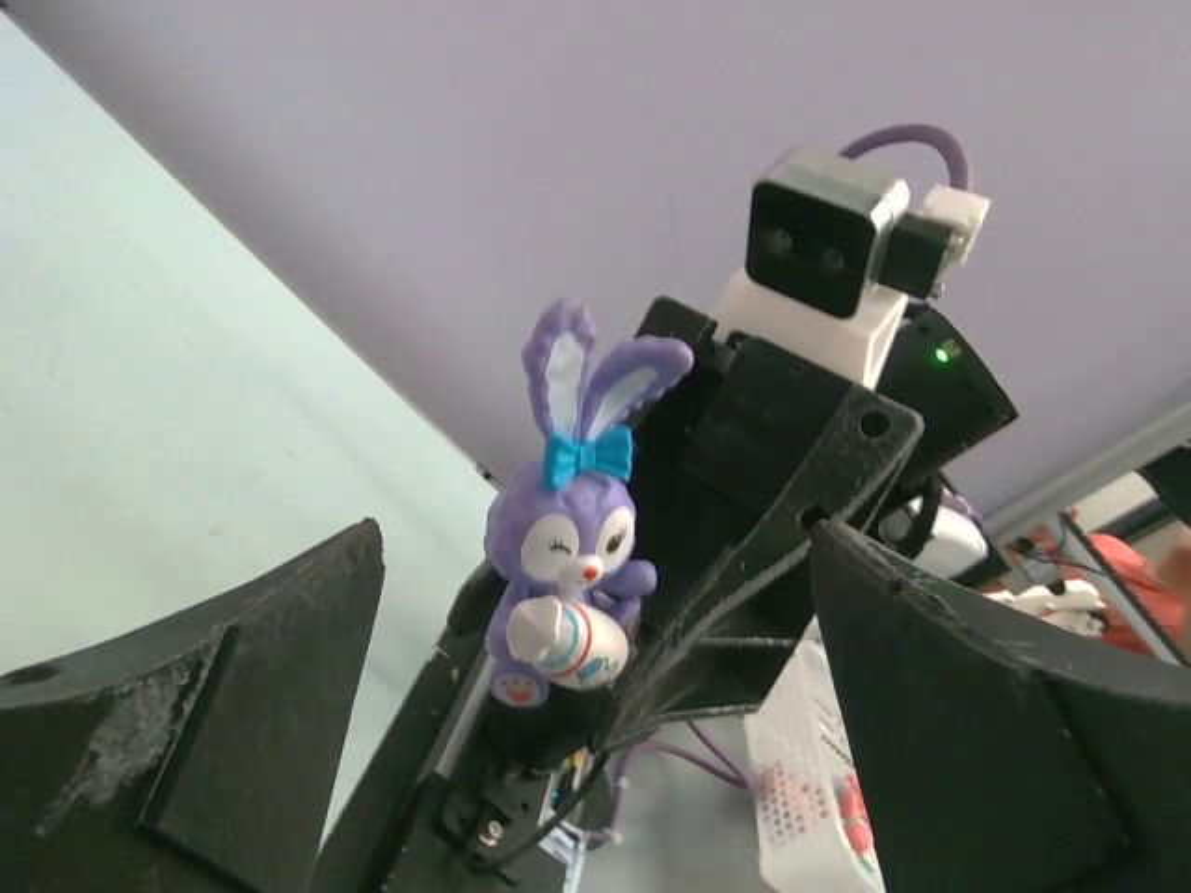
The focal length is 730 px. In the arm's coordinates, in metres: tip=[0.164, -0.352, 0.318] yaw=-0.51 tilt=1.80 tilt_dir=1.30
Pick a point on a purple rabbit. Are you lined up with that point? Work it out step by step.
Purple rabbit: pixel (561, 531)
Where the gripper would land if lowered vertically: (524, 594)
Offset right in the picture ≈ -0.003 m
Offset up in the picture ≈ 0.007 m
Picture right, in the arm's axes = (cos(yaw), sin(yaw)) = (cos(-0.51), sin(-0.51)) = (0.873, -0.488)
Picture up, in the arm's axes = (-sin(yaw), cos(yaw)) = (0.488, 0.873)
Move = offset right · picture right + offset up · picture up = -0.003 · (0.873, -0.488) + 0.007 · (0.488, 0.873) = (0.001, 0.008) m
Target = tip + move = (0.164, -0.352) + (0.001, 0.008) = (0.165, -0.344) m
Distance to move = √(0.001² + 0.008²) = 0.008 m
Lined up (within 0.02 m)? 0.008 < 0.02, so yes
